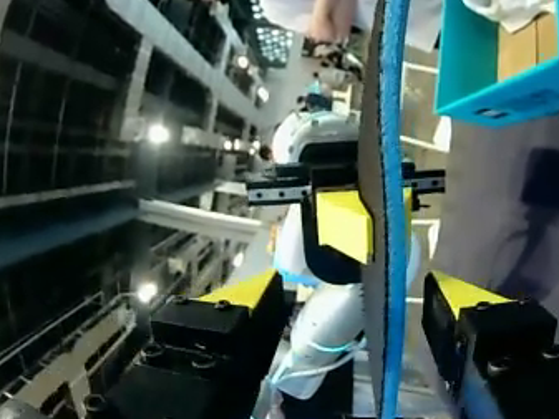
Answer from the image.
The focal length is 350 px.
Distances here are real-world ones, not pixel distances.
Q: What's the spatial distance between the spot at (403,394) and the spot at (88,250)? Round it. Reply in plain English.
A: 5.1 m
Q: How far off is the spot at (128,83) from the spot at (553,222)? Round it. Reply in plain English.
A: It's about 6.1 m.
Q: So which is further, the spot at (553,222) or the spot at (88,250)? Reply in plain English.
A: Probably the spot at (88,250).
Q: Say how much deeper the spot at (234,207) sits than the spot at (529,199). Round it. Reply in plain English.
A: Roughly 7.0 m farther from the camera.
Q: I want to know how far the spot at (403,394) is from the camera. Round it. Reply in plain English.
A: The spot at (403,394) sits about 1.4 m away.
Q: Determine whether the spot at (68,196) is positioned farther from the camera than the spot at (128,83). Write 1 for yes and 0 for no.
A: 0
